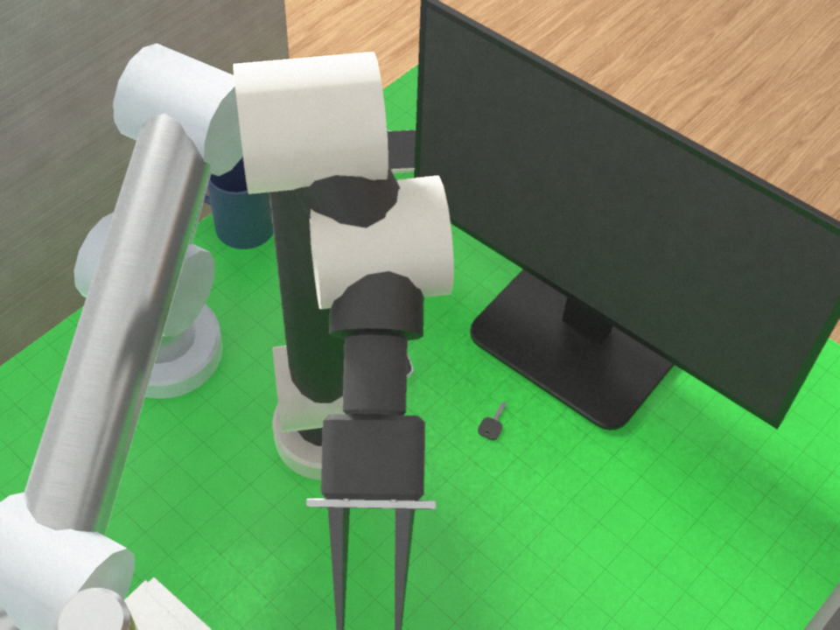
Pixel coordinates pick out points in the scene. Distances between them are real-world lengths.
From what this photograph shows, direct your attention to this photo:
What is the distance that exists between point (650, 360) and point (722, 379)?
12.9 cm

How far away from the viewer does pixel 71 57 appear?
1577mm

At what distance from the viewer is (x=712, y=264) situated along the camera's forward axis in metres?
1.162

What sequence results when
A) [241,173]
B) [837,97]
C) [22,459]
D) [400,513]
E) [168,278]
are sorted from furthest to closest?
[837,97], [241,173], [22,459], [168,278], [400,513]

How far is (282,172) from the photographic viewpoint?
80.0 centimetres

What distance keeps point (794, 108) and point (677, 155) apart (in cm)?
185.9

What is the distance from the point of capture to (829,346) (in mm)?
1419

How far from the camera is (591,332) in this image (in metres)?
1.393

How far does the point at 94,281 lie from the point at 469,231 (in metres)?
0.479

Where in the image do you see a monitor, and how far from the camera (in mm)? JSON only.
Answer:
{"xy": [618, 235], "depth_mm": 1228}

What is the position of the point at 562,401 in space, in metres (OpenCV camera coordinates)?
(0.164, 0.099, 1.356)

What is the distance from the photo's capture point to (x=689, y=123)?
276.2 cm

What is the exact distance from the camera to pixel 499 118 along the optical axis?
1.230 meters

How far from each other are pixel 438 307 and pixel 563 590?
38.2 centimetres

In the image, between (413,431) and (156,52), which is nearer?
(413,431)

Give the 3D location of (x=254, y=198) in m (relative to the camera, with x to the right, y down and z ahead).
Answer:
(-0.198, -0.140, 1.408)

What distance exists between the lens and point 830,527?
4.200ft

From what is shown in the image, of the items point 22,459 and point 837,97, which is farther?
point 837,97
